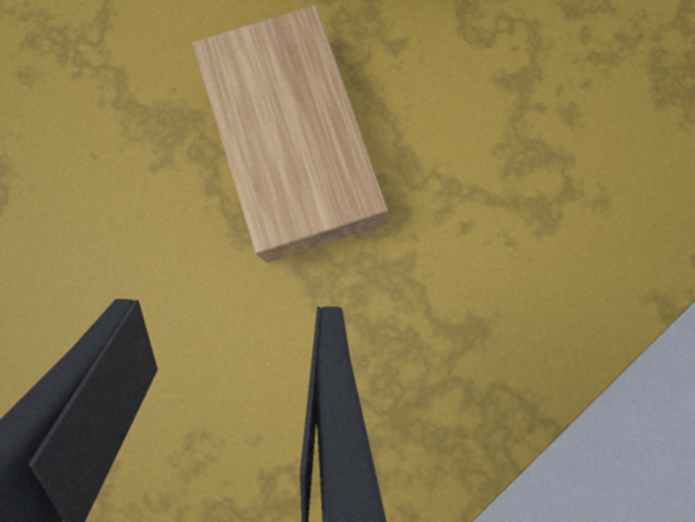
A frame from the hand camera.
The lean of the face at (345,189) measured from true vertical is 90°.
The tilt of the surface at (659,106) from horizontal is 0°.
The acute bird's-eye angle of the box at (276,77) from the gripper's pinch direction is 70°.
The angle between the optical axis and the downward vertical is 9°.
